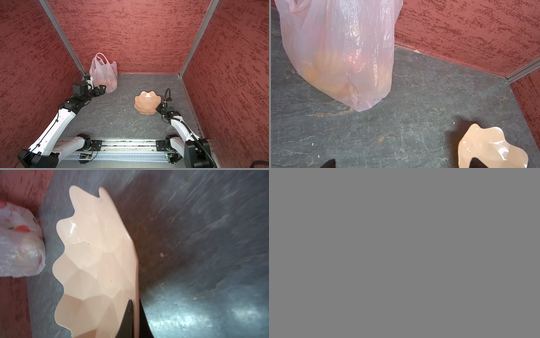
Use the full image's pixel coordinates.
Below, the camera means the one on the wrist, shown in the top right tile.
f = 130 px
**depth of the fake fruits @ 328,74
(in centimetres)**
28

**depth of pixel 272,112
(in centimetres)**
29

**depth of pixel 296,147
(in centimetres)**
28

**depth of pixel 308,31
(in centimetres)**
25

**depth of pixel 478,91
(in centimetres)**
63

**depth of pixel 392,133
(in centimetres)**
38

